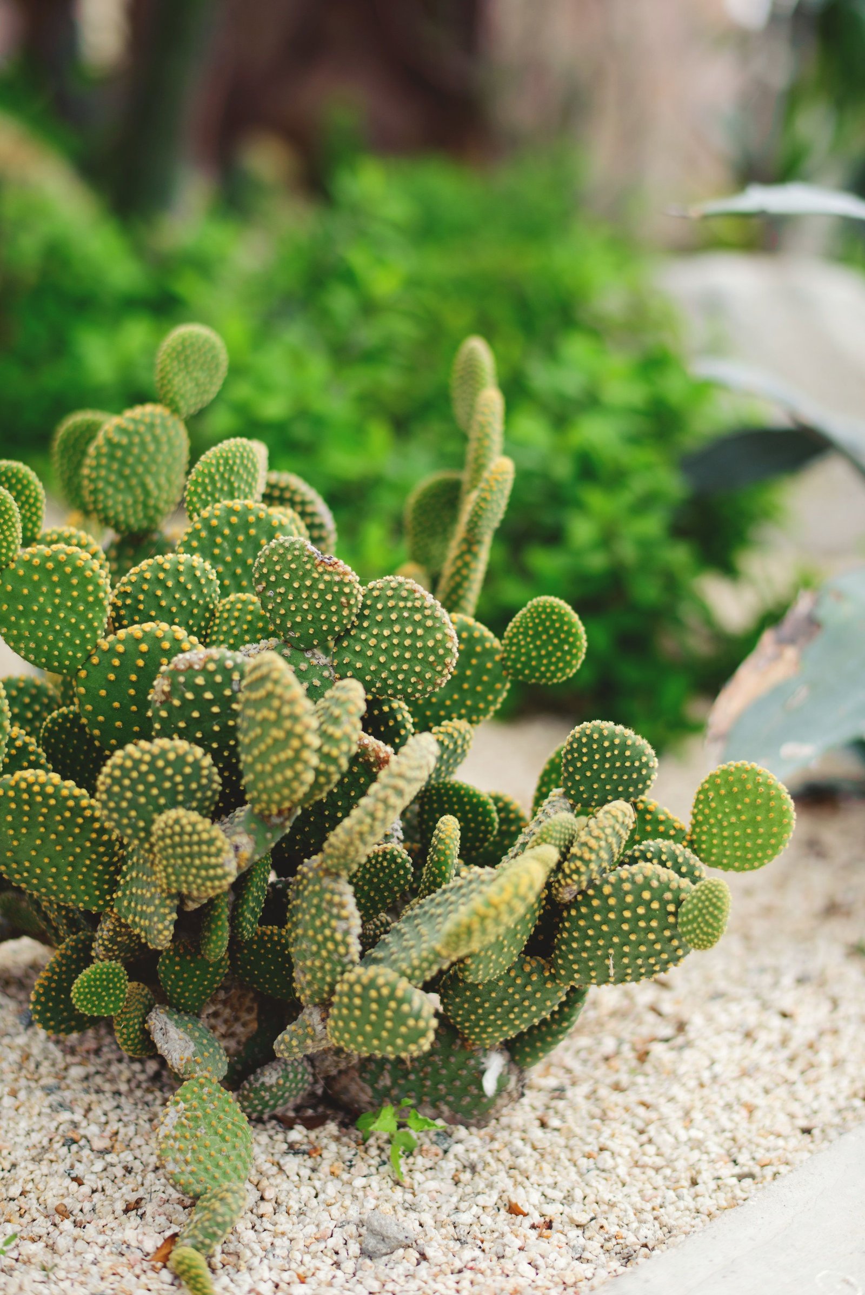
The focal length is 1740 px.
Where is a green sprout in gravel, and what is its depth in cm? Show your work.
Pixel: (397, 1129)
Opposite edges: (364, 1113), (416, 1141)
Size in pixels = sqrt((416 - 364)^2 + (1141 - 1113)^2) = 59 px
Physical size ≈ 3.1 cm
Distance = focal length * physical size / size in pixels = 1740 * 3.1 / 59 = 91.4 cm
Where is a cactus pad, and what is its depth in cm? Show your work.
Pixel: (276, 736)
Opposite edges: (271, 651), (280, 812)
Size in pixels = sqrt((280 - 271)^2 + (812 - 651)^2) = 161 px
Physical size ≈ 7.3 cm
Distance = focal length * physical size / size in pixels = 1740 * 7.3 / 161 = 78.9 cm
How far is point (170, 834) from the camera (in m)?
0.805
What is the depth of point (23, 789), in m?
0.857
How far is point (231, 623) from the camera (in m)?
0.912
